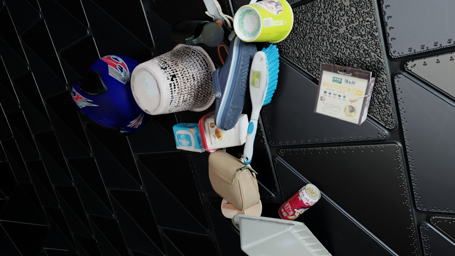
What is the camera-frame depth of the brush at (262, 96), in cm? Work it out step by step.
Opposite edges: (264, 48), (250, 164)
Physical span parallel to the image plane: about 31.1 cm
Span in the image = sqrt((264 - 250)^2 + (164 - 48)^2) = 117 px
Focal length: about 330 px
Distance = focal length * physical span / span in the image = 330 * 31.1 / 117 = 87.7 cm
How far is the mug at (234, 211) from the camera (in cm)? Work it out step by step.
Opposite edges: (220, 208), (262, 209)
Physical span parallel to the image plane: about 13.2 cm
Span in the image = sqrt((262 - 220)^2 + (209 - 208)^2) = 42 px
Distance = focal length * physical span / span in the image = 330 * 13.2 / 42 = 103.7 cm
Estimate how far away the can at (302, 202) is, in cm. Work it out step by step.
Opposite edges: (282, 218), (317, 187)
Physical span parallel to the image plane: about 13.3 cm
Span in the image = sqrt((317 - 282)^2 + (218 - 187)^2) = 47 px
Distance = focal length * physical span / span in the image = 330 * 13.3 / 47 = 93.4 cm
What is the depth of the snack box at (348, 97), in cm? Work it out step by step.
Opposite edges: (317, 88), (370, 98)
Physical span parallel to the image plane: about 12.3 cm
Span in the image = sqrt((370 - 317)^2 + (98 - 88)^2) = 54 px
Distance = focal length * physical span / span in the image = 330 * 12.3 / 54 = 75.2 cm
